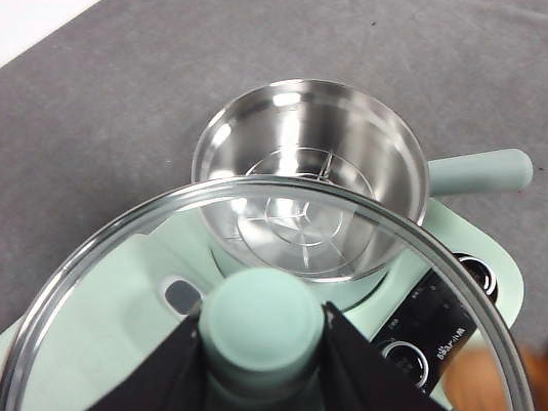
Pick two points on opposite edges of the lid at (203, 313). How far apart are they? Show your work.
True size ≈ 15.4 cm
Endpoints: (27, 312), (499, 316)
Apparent size = √((499 − 27)² + (316 − 312)²) = 472 px
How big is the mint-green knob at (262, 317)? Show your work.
True size ≈ 3.0 cm
Endpoints: (243, 395), (274, 269)
Apparent size = √((274 − 243)² + (395 − 269)²) = 130 px
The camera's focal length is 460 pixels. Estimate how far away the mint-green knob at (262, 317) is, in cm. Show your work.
Depth = focal length × true size ÷ apparent size = 460 × 3.0 ÷ 130 = 10.6 cm
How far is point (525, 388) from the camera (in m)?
0.139
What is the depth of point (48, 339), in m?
0.152
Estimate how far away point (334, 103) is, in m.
0.342
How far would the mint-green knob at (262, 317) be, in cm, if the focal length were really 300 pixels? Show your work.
Depth = focal length × true size ÷ apparent size = 300 × 3.0 ÷ 130 = 6.9 cm
